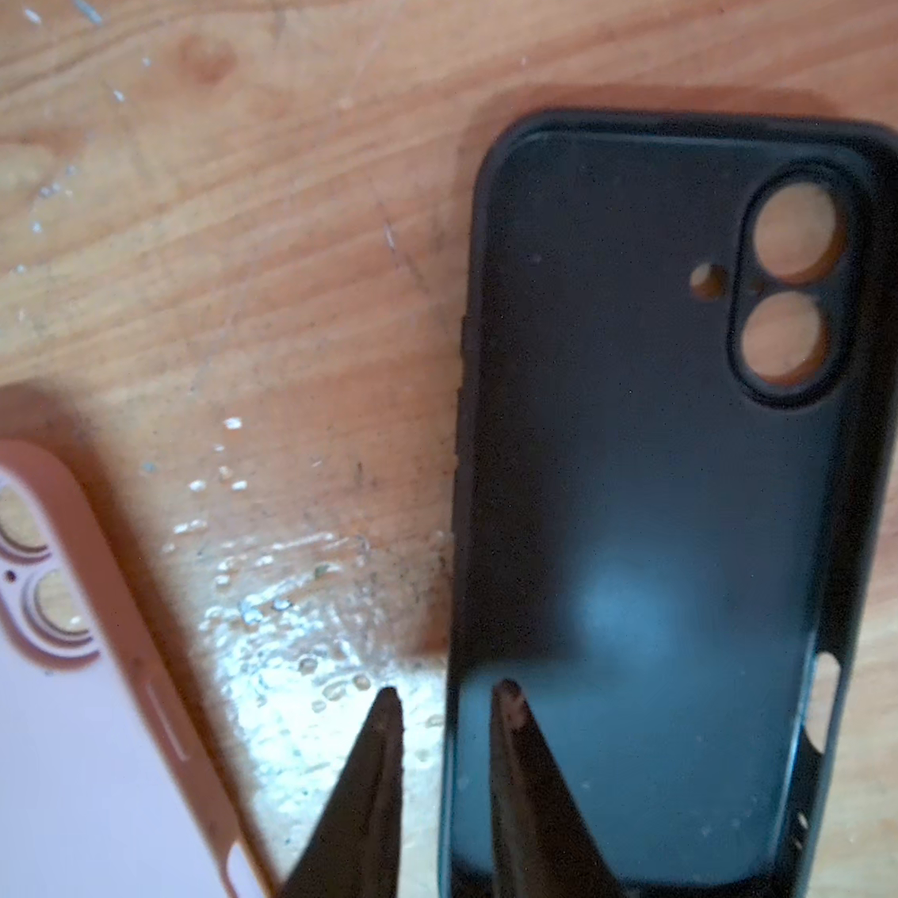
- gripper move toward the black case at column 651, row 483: Right by 3.8 cm, then up by 3.0 cm, then forward by 2.4 cm.
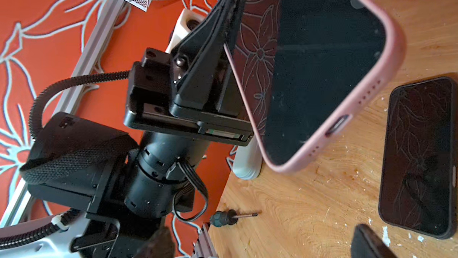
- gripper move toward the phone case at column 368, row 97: Right by 3.6 cm, then up by 4.7 cm, then forward by 1.7 cm.
